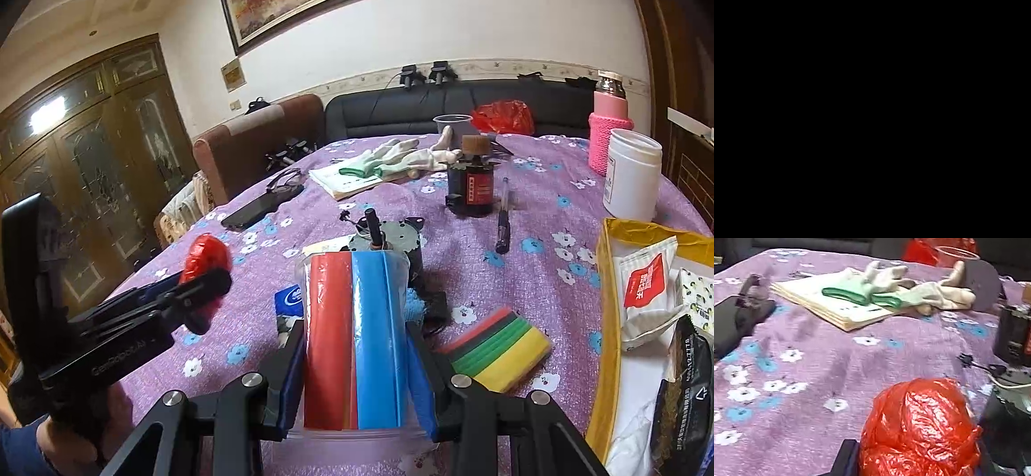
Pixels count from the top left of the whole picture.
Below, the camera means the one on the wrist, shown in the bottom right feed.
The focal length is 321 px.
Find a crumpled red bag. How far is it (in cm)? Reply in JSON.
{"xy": [923, 473], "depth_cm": 9.6}
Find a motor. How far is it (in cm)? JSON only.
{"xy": [1022, 426], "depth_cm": 20.9}
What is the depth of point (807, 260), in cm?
60.0
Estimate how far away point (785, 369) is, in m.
0.283
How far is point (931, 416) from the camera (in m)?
0.105
